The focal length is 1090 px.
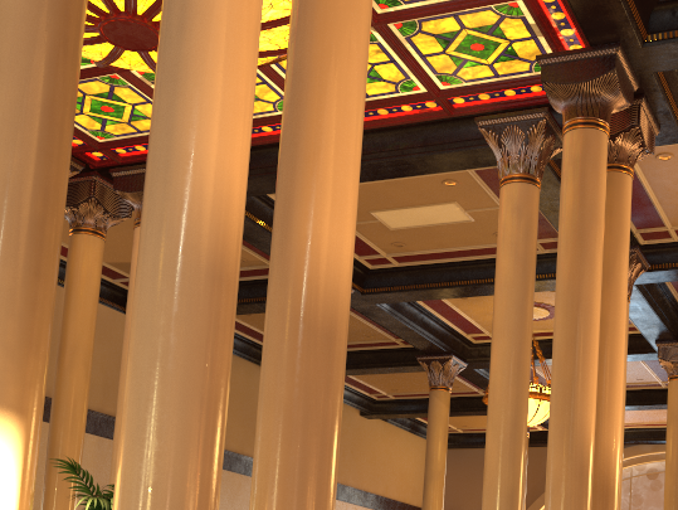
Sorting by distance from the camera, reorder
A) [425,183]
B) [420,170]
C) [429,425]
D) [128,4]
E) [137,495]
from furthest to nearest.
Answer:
[429,425] → [425,183] → [420,170] → [128,4] → [137,495]

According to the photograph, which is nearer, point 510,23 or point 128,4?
point 128,4

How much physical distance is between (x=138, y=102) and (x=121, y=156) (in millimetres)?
1336

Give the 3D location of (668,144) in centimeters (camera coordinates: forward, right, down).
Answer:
(1008, 296, -101)

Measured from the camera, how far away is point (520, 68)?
9.71 metres

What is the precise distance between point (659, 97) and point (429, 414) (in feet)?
30.5

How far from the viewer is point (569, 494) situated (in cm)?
775

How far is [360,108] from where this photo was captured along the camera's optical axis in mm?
4958

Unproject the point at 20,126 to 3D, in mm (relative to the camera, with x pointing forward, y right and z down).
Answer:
(4446, -1178, -448)

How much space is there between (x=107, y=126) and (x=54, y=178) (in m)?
7.26

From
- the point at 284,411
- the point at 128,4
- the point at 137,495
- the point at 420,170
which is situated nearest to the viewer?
the point at 137,495

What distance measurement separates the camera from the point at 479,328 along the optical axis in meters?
17.2

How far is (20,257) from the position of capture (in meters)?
4.30

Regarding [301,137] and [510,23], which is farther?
[510,23]

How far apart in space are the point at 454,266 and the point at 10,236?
413 inches

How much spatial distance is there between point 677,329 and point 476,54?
7860 mm

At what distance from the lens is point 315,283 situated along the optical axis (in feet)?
15.1

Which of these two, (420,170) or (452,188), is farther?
(452,188)

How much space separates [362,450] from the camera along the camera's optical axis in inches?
915

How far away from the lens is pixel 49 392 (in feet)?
50.5

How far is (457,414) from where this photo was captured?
22.4 metres

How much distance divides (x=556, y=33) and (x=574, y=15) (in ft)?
1.23

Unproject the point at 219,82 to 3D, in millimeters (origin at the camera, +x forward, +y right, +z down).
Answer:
(4087, -412, -575)
